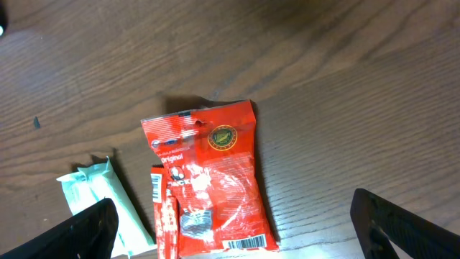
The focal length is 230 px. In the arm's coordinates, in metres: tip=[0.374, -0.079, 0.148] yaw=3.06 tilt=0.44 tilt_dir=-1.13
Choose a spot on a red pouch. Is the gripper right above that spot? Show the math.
Red pouch: pixel (200, 139)
Going straight down, the gripper lands at: (262, 154)
Error right in the image ≈ -0.059 m
Error up in the image ≈ 0.017 m
Image right, in the arm's axes = (cos(yaw), sin(yaw)) = (cos(3.06), sin(3.06)) = (-0.997, 0.082)
Image up, in the arm's axes = (-sin(yaw), cos(yaw)) = (-0.082, -0.997)
Move = error right × image right + error up × image up = -0.059 × (-0.997, 0.082) + 0.017 × (-0.082, -0.997) = (0.057, -0.022) m
Target = tip + move = (0.374, -0.079) + (0.057, -0.022) = (0.431, -0.101) m
Length of the move = √(0.057² + (-0.022)²) = 0.061 m
Lined up (within 0.02 m)? 0.061 ≥ 0.02, so no
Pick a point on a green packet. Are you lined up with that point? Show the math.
Green packet: pixel (91, 184)
Going straight down, the gripper lands at: (262, 154)
Error right in the image ≈ -0.197 m
Error up in the image ≈ -0.041 m
Image right, in the arm's axes = (cos(yaw), sin(yaw)) = (cos(3.06), sin(3.06)) = (-0.997, 0.082)
Image up, in the arm's axes = (-sin(yaw), cos(yaw)) = (-0.082, -0.997)
Move = error right × image right + error up × image up = -0.197 × (-0.997, 0.082) + (-0.041) × (-0.082, -0.997) = (0.200, 0.025) m
Target = tip + move = (0.374, -0.079) + (0.200, 0.025) = (0.574, -0.054) m
Length of the move = √(0.200² + 0.025²) = 0.202 m
Lined up (within 0.02 m)? 0.202 ≥ 0.02, so no
